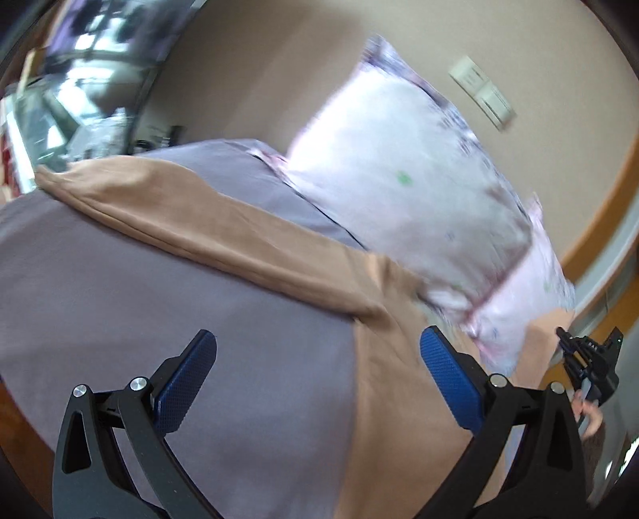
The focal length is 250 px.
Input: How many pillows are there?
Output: There are two pillows.
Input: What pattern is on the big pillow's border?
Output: a floral-looking print
Input: Is it the tan garment @ 224,236 or the grey-purple bed sheet @ 120,288 that's closer to the camera?
Output: Of the tan garment @ 224,236 and the grey-purple bed sheet @ 120,288, nearest the camera position is the grey-purple bed sheet.
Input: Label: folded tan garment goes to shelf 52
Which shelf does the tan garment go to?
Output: shelf 52
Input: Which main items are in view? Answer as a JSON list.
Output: ["tan garment", "pillows", "grey-purple sheet", "wall switches", "black grippers"]
Input: Under 90 millimeters from the camera, pixel 243,274? Write 1 for yes and 0 for no.
Output: 0
